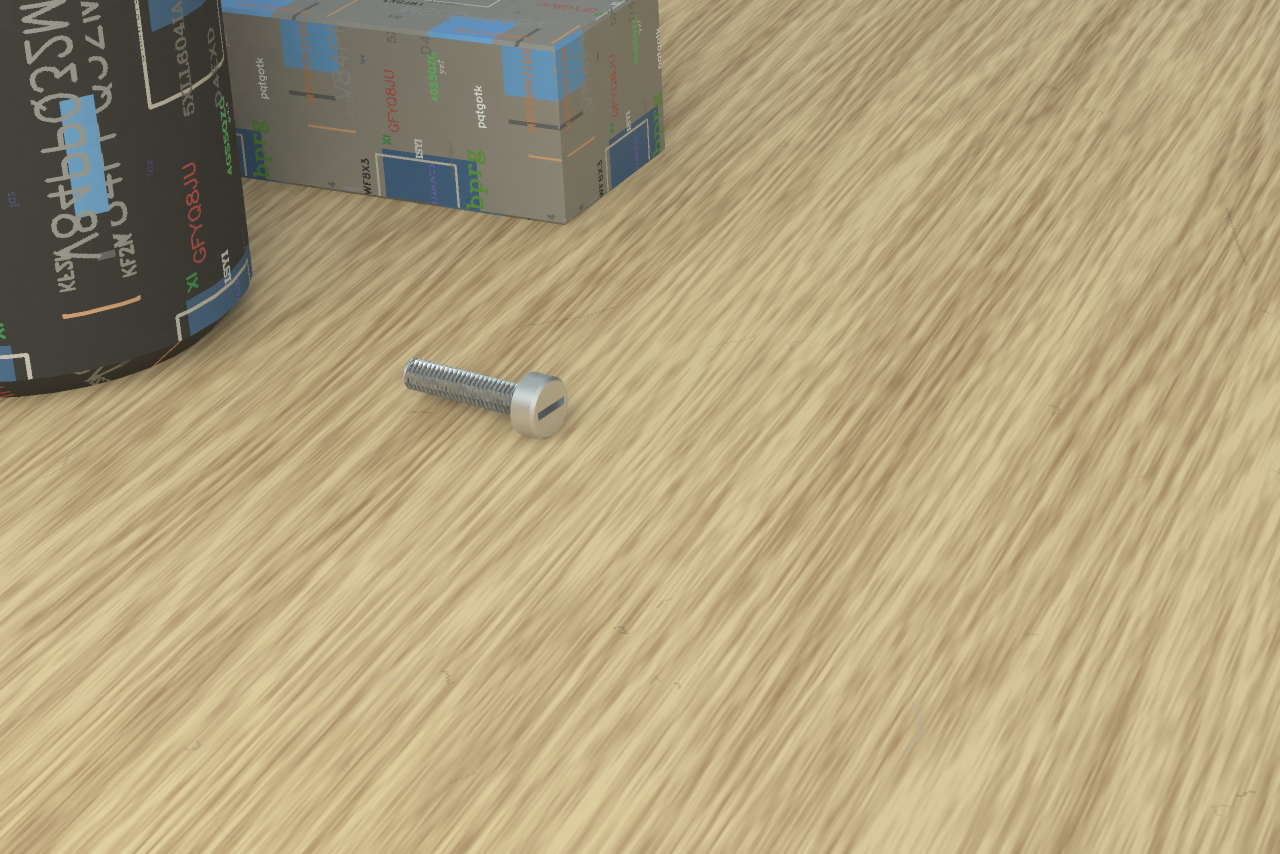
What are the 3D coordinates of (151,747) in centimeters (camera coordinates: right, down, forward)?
(-7.2, 4.7, 42.6)

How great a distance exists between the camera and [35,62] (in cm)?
50.6

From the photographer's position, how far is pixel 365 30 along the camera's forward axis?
602 millimetres

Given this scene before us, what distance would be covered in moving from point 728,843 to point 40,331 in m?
0.192

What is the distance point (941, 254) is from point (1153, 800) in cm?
19.7

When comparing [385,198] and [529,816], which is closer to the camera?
[529,816]

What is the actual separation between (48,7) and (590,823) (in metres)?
0.189

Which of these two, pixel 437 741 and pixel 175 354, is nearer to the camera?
pixel 437 741

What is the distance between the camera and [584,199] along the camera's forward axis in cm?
60.5

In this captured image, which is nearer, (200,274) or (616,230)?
(200,274)

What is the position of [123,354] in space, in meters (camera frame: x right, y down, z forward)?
(-0.095, -0.013, 0.535)

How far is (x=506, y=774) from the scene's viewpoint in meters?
0.414

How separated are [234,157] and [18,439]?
7.1 centimetres

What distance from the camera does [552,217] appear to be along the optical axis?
0.600m

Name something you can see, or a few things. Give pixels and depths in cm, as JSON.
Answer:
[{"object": "bolt", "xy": [521, 401], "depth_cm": 50.5}]

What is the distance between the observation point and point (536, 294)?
0.569 metres

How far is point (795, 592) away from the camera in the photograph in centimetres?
45.8

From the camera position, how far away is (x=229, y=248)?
21.70 inches
